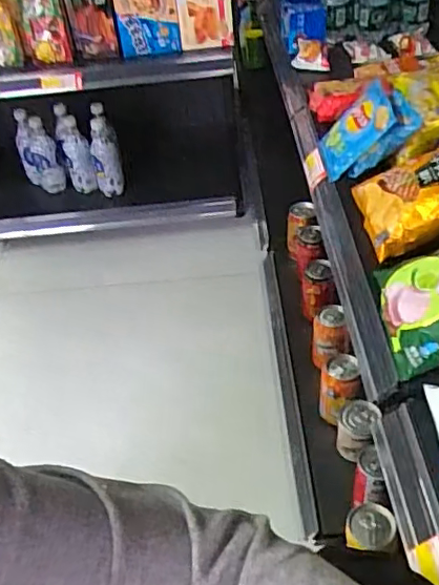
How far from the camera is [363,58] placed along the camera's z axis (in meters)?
1.149

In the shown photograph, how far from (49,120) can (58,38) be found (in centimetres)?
19.4

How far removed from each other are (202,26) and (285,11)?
173 mm

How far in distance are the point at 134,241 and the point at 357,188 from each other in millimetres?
729

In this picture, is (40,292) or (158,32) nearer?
(158,32)

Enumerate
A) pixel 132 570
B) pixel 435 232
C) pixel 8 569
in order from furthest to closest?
pixel 435 232
pixel 132 570
pixel 8 569

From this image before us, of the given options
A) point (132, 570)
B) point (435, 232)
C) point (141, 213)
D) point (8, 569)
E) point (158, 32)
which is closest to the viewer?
point (8, 569)

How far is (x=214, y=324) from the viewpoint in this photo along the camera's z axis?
138.3cm

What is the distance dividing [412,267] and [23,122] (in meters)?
1.063

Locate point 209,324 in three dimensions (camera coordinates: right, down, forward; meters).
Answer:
(-0.023, 0.074, 1.388)

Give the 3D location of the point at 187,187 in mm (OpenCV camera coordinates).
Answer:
(-78, -255, 1455)

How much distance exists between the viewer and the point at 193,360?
4.570ft

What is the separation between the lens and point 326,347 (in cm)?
98.4

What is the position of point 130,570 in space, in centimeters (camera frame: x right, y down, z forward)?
(-5.0, 15.8, 33.6)

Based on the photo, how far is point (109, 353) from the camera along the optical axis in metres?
1.438

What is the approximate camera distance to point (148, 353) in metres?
1.424

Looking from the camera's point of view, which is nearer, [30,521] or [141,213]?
[30,521]

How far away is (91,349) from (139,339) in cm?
12.0

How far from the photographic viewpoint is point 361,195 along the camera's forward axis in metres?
0.815

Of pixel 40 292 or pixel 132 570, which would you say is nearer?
pixel 132 570

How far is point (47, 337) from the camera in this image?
1448 millimetres

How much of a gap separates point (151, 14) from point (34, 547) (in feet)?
3.837

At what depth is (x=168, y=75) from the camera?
127.9 cm
